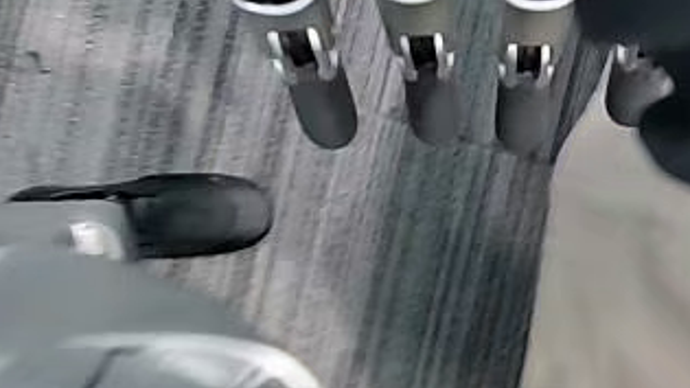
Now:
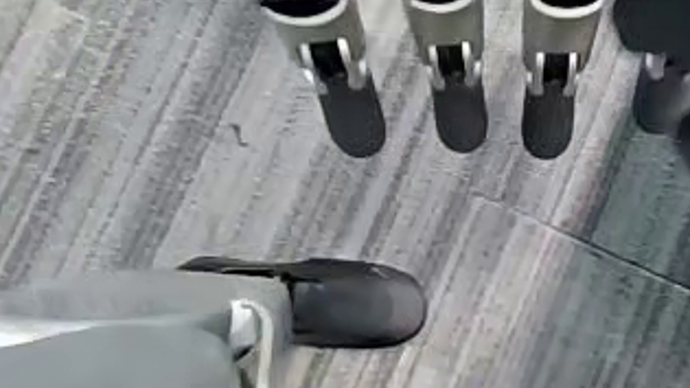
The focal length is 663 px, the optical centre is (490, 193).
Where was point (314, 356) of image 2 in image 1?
[170, 266]
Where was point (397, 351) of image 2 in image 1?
[253, 250]
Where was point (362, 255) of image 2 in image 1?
[197, 166]
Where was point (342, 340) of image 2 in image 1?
[192, 248]
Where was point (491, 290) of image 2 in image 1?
[333, 182]
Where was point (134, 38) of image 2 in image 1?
out of view
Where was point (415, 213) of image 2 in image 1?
[244, 118]
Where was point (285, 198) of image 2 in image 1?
[106, 121]
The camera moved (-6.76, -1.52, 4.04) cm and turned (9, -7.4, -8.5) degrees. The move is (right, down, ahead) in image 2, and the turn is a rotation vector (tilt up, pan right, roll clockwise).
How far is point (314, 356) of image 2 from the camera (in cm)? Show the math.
Same point in image 1: (170, 266)
Lens distortion: small
Without the rotation = (170, 266) rotated by (-9, 7.4, 8.5) degrees = (249, 326)
Disparity in x = 249 - 314 = -65 px
Pixels from centre = 249 - 490 = -241 px
Depth = (focal length × move right - pixels from centre × move ahead) / disparity = (663 × (-6.76) - (-241) × 4.04) / (-65) = (-4481.88 - (-973.64)) / (-65) = -3508.24 / (-65) = 54.0 cm
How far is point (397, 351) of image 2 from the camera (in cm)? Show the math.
Same point in image 1: (253, 250)
Lens distortion: small
Without the rotation = (253, 250) rotated by (-9, 7.4, 8.5) degrees = (328, 323)
Disparity in x = 328 - 397 = -69 px
Pixels from centre = 328 - 490 = -162 px
Depth = (focal length × move right - pixels from centre × move ahead) / disparity = (663 × (-6.76) - (-162) × 4.04) / (-69) = (-4481.88 - (-654.48)) / (-69) = -3827.4 / (-69) = 55.5 cm
